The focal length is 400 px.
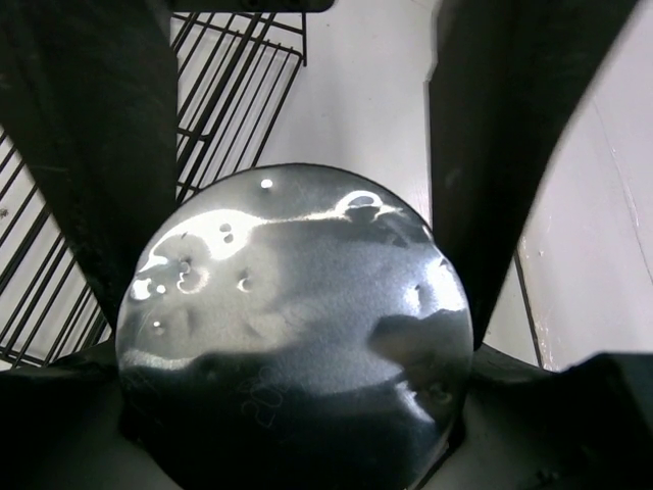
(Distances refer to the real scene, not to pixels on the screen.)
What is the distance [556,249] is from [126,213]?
478 mm

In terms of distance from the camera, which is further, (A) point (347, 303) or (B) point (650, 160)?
(B) point (650, 160)

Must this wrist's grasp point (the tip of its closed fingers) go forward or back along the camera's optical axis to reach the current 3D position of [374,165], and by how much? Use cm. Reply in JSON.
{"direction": "forward", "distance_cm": 32.2}

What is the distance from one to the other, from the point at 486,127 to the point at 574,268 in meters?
0.461

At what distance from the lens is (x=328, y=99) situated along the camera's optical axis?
49.4 cm

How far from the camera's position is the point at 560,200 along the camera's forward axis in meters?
0.469

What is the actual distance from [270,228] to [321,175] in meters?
0.013

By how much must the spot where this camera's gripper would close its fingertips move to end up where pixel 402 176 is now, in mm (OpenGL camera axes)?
(95, 102, -320)

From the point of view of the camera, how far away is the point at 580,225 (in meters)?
0.461

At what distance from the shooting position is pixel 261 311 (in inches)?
2.46

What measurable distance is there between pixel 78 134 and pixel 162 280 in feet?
0.087

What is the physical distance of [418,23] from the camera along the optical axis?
1.772 ft

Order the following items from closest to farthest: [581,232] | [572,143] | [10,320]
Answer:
1. [10,320]
2. [581,232]
3. [572,143]

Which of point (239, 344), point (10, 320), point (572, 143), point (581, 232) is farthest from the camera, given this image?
point (572, 143)

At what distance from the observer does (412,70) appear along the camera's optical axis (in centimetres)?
51.6

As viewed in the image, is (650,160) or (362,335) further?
(650,160)

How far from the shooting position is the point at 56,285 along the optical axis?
40.7cm

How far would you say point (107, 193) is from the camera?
0.235 ft

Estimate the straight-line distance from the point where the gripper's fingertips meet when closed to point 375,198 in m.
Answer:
0.086

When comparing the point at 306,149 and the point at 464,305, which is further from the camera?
the point at 306,149

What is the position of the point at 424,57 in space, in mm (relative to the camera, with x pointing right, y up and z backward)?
(130, 252, -524)

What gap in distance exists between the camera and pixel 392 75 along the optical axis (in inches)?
20.16

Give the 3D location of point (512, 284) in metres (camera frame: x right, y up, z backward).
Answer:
(0.205, -0.039, -0.440)

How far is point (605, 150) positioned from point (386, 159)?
28.0cm

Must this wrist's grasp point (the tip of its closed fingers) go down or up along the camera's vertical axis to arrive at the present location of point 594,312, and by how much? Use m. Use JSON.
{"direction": "down", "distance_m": 0.053}

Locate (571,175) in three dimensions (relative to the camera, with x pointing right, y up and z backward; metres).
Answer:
(0.297, 0.089, -0.481)
